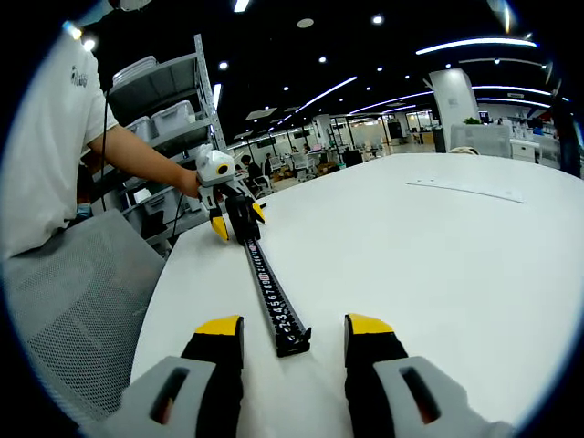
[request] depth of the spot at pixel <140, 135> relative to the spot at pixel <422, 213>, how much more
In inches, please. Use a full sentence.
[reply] The additional distance from the camera to the spot at pixel <140, 135>, beyond the spot at pixel <422, 213>, is 23.9 in.
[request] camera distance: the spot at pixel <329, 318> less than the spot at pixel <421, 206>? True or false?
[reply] True.
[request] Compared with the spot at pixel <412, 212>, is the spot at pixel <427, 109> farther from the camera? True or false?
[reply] True.
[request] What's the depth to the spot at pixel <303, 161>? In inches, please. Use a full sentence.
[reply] In camera coordinates, the spot at pixel <303, 161> has a depth of 193.7 in.
